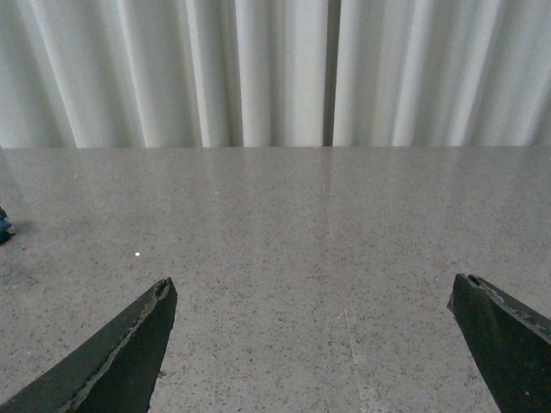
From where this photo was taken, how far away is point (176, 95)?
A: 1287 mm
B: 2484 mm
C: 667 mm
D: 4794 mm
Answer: C
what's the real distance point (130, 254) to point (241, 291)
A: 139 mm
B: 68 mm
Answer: A
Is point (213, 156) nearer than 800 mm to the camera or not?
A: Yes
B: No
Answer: A
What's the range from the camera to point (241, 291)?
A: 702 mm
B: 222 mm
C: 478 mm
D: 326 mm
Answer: D
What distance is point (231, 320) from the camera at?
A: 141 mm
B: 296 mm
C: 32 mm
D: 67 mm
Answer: B
